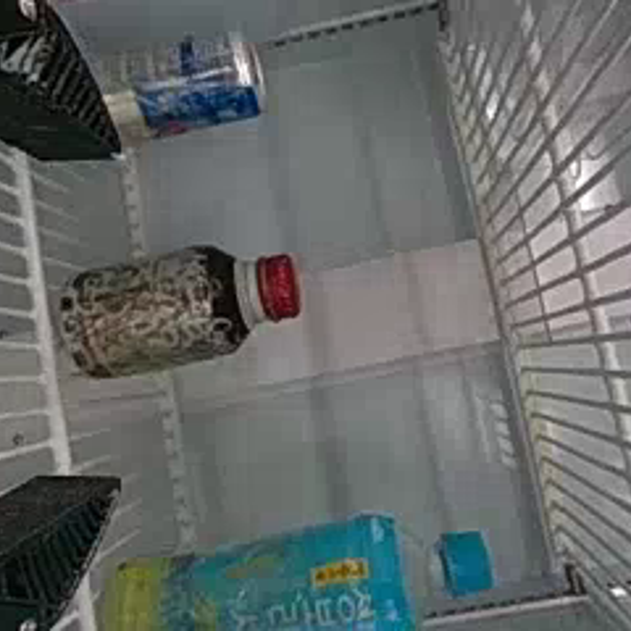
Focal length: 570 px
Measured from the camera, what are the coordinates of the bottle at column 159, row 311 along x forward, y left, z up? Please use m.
(0.304, 0.091, 0.001)
